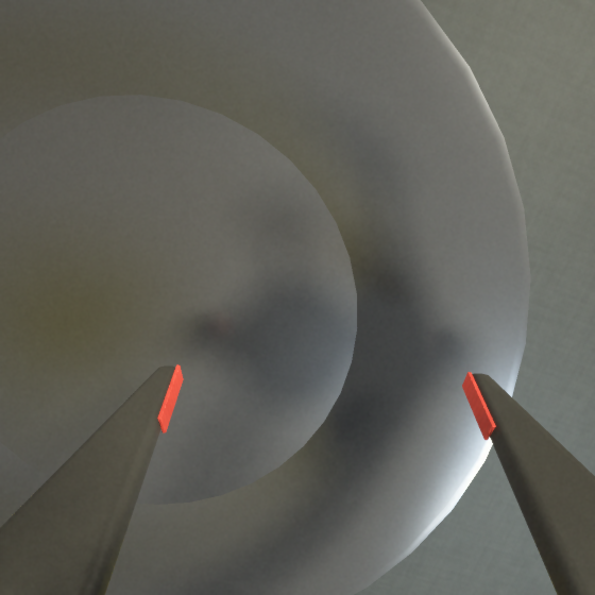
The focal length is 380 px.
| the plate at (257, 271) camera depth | 0.13 m. |
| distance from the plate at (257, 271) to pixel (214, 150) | 0.04 m. |
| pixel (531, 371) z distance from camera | 0.15 m. |
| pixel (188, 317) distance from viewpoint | 0.14 m. |
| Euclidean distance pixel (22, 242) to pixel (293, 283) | 0.09 m. |
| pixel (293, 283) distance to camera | 0.13 m. |
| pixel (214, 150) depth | 0.13 m. |
